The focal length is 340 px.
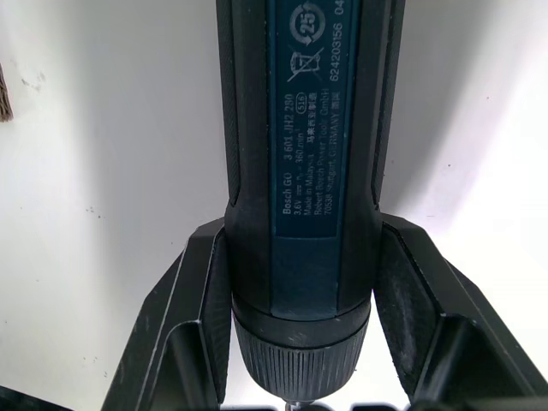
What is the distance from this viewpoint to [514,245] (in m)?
0.112

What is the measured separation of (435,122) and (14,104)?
140 mm

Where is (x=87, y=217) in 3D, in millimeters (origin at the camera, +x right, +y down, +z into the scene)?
(-74, 6, 132)

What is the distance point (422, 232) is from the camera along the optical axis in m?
0.074

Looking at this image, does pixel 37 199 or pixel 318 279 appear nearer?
pixel 318 279

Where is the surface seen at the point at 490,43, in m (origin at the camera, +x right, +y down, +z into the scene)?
(0.057, -0.042, 0.088)

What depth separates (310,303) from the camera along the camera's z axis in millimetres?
76

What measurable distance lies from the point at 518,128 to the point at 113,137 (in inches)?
5.02

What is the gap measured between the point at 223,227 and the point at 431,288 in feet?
0.155

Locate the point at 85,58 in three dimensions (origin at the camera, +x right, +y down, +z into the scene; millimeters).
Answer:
(-59, -45, 104)

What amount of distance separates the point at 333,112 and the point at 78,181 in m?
0.106

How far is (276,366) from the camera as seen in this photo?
0.281ft

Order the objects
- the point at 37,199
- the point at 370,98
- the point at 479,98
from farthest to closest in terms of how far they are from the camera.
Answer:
the point at 37,199 → the point at 479,98 → the point at 370,98

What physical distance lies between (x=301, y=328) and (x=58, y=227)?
11.3cm

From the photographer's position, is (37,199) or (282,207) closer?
(282,207)

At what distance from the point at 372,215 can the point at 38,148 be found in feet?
0.395

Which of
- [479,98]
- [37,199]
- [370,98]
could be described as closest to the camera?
[370,98]

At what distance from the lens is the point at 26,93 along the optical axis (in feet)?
0.374

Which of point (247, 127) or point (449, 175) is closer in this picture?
point (247, 127)

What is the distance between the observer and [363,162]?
0.220 feet

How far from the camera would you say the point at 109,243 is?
136 mm

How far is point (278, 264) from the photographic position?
0.240ft

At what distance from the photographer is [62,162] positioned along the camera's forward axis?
122mm
